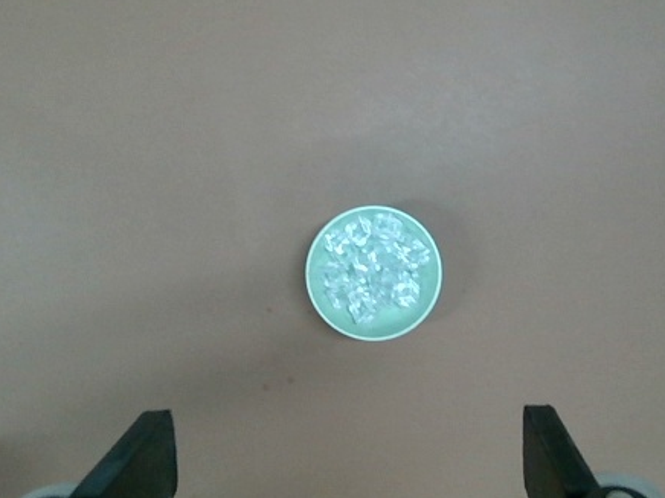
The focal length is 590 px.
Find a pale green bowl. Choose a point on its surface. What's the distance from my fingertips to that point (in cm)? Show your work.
Where the fingertips would meet: at (350, 418), depth ≈ 16.4 cm
Pale green bowl: at (394, 322), depth ≈ 60.0 cm
Forward = object depth − fingertip depth = 60.0 − 16.4 = 43.6 cm
Right of the fingertips ≈ 1.6 cm
Down from the fingertips ≈ 6.1 cm
Straight-line distance = √(forward² + right² + down²) = √(43.6² + 1.6² + 6.1²) = 44.1 cm
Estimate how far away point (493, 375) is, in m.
0.638
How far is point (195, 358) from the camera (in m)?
0.627
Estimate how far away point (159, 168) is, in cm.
61.8
